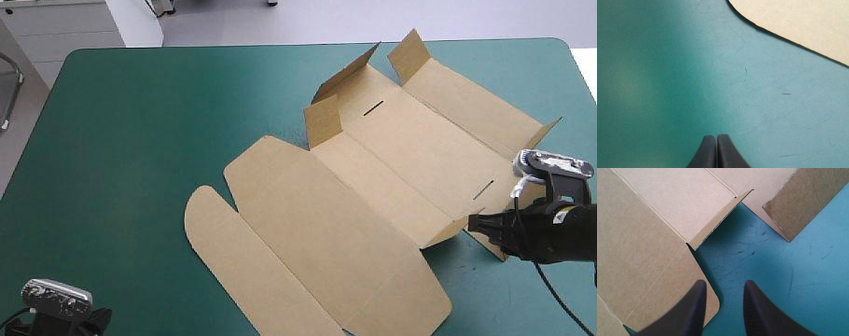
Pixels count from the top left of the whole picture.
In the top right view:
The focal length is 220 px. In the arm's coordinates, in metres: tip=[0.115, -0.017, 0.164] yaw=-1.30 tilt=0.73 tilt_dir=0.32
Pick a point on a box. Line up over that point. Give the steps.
Box: at (812, 21)
Going straight down, the gripper lands at: (721, 163)
Error right in the picture ≈ 0.115 m
Error up in the picture ≈ 0.159 m
Picture right, in the arm's axes = (cos(yaw), sin(yaw)) = (cos(-1.30), sin(-1.30)) = (0.267, -0.964)
Picture up, in the arm's axes = (-sin(yaw), cos(yaw)) = (0.964, 0.267)
Move = error right × picture right + error up × picture up = 0.115 × (0.267, -0.964) + 0.159 × (0.964, 0.267) = (0.184, -0.068) m
Target = tip + move = (0.115, -0.017) + (0.184, -0.068) = (0.299, -0.085) m
Distance to move = √(0.184² + (-0.068)²) = 0.196 m
Lined up before the move (within 0.02 m)? 0.196 ≥ 0.02, so no
